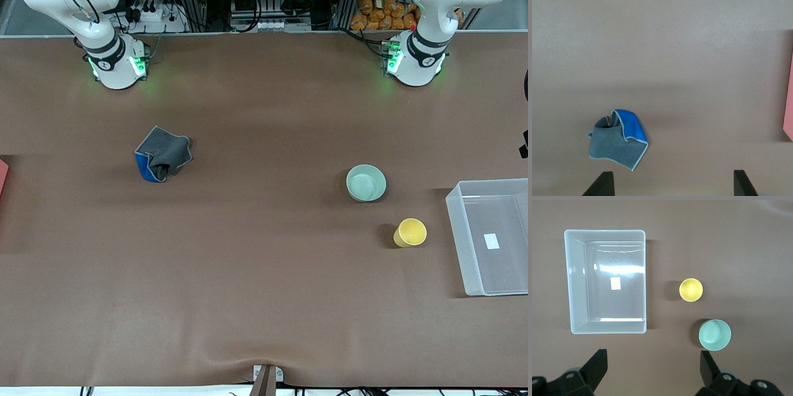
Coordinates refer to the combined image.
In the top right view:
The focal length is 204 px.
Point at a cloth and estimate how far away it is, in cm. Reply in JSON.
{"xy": [617, 139], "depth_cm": 62.5}
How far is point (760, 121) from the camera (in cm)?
62.3
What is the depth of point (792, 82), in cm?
56.5
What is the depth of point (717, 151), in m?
0.65
